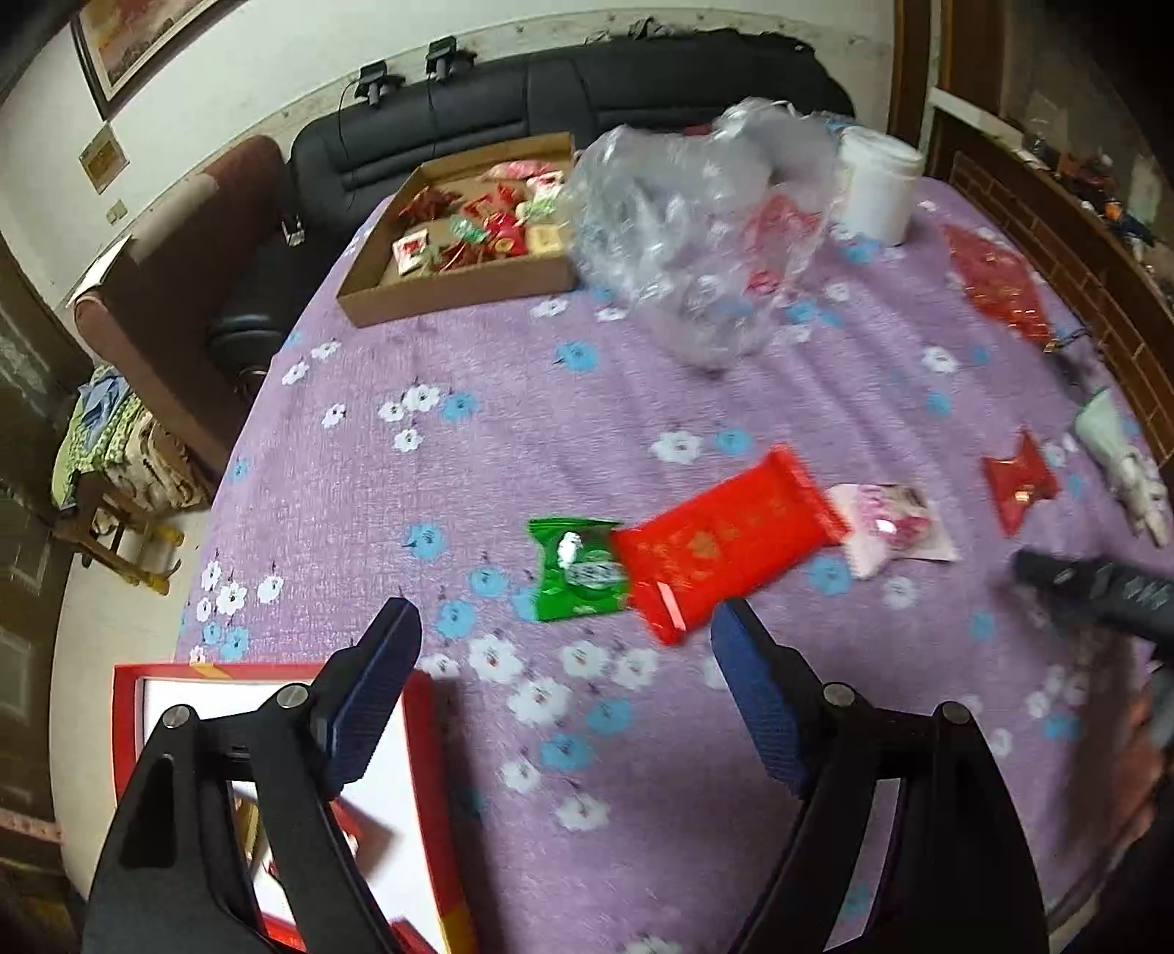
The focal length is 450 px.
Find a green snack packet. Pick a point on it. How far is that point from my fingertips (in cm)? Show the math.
Where the fingertips would meet: pixel (564, 599), depth: about 13.1 cm
Green snack packet: pixel (585, 581), depth: about 19.9 cm
Ahead = object depth - fingertip depth = 19.9 - 13.1 = 6.8 cm
Right of the fingertips: about 0.9 cm
Down from the fingertips: about 1.0 cm
Total distance = sqrt(ahead^2 + right^2 + down^2) = sqrt(6.8^2 + 0.9^2 + 1.0^2) = 6.9 cm
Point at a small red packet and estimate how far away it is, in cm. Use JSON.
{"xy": [727, 541], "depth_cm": 19.7}
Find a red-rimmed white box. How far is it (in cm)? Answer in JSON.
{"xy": [401, 793], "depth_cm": 16.0}
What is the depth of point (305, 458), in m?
0.277
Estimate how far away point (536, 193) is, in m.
0.398
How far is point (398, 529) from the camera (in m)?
0.242
